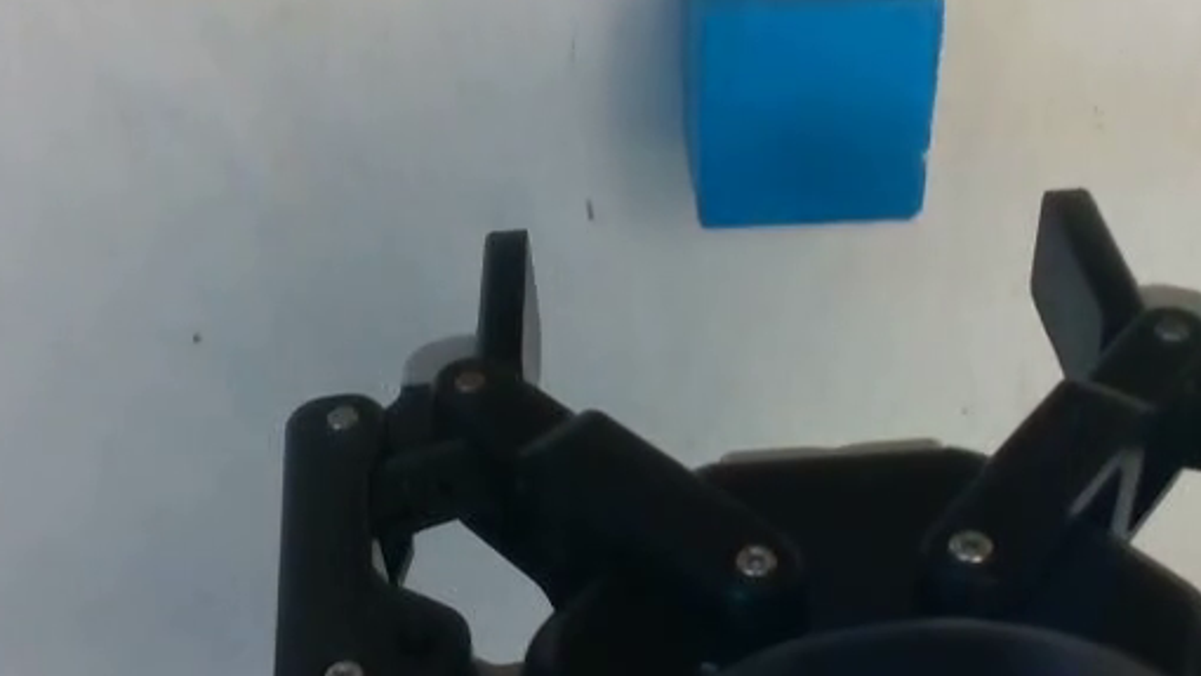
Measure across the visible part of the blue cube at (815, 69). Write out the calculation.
True size: about 5.0 cm
Opposite edges: (684, 74), (938, 65)
Apparent size = sqrt((938 - 684)^2 + (74 - 65)^2) = 254 px
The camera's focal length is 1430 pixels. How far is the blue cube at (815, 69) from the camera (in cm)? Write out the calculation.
Depth = focal length * true size / apparent size = 1430 * 5.0 / 254 = 28.1 cm
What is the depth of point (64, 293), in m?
0.379
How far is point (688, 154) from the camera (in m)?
0.337
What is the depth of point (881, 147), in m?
0.294
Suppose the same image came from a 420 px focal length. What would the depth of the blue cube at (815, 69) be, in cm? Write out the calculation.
Depth = focal length * true size / apparent size = 420 * 5.0 / 254 = 8.3 cm
